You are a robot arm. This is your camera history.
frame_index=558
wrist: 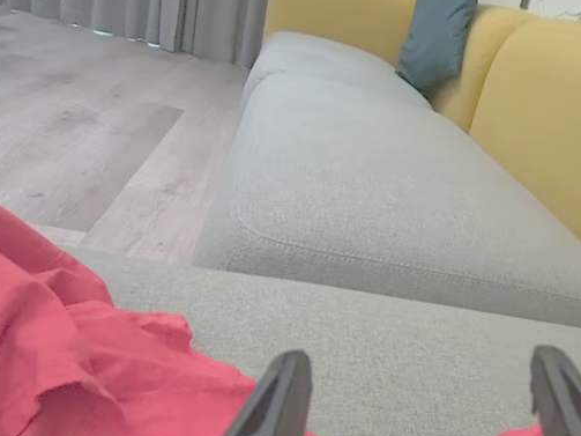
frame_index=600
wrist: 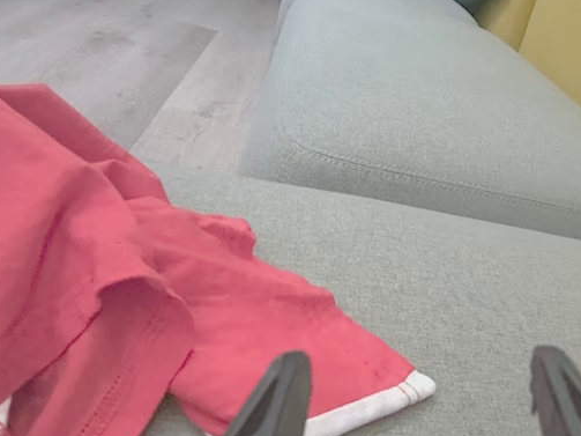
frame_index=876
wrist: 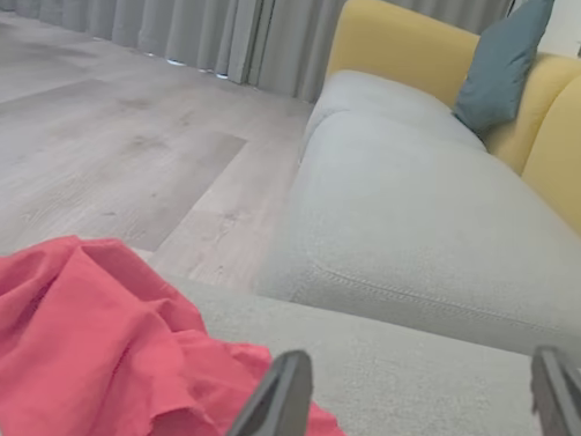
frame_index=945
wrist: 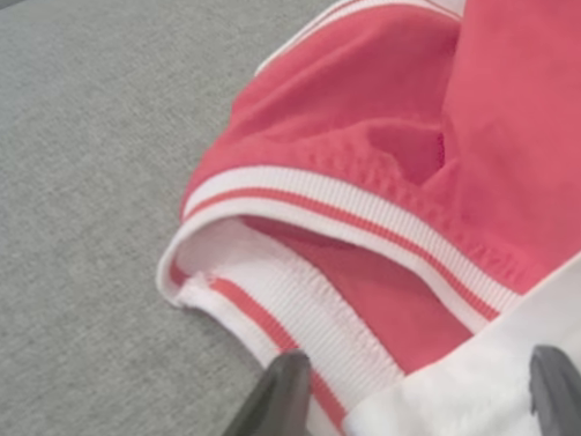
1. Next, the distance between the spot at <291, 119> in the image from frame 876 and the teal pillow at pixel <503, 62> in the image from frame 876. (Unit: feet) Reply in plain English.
I'd say 5 feet.
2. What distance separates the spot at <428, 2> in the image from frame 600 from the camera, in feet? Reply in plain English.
I'd say 5 feet.
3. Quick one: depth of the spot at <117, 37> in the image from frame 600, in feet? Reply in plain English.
It's about 7 feet away.
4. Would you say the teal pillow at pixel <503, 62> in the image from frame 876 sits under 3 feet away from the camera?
no
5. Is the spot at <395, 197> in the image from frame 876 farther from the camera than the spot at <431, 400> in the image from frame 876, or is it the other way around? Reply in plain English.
That's the spot at <395, 197> in the image from frame 876.
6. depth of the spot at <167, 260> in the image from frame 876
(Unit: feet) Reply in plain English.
Depth: 4 feet.
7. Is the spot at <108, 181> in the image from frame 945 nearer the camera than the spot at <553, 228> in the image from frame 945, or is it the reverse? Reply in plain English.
The spot at <553, 228> in the image from frame 945.
